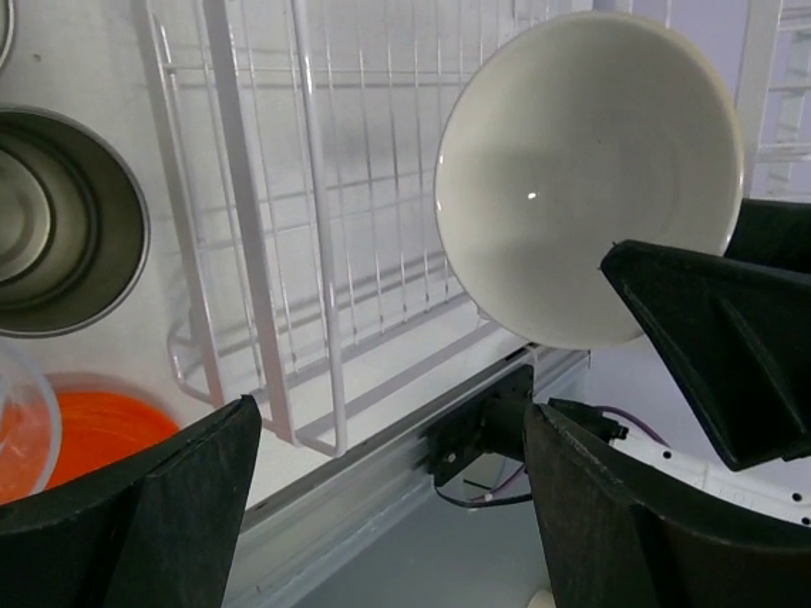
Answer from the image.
the dish rack near (263,93) left/right from fingers - left by 88 mm
the bowl near (592,138) sideways distance from gripper - right by 75 mm
tool tip to the bowl near (592,138) along axis - 120 mm
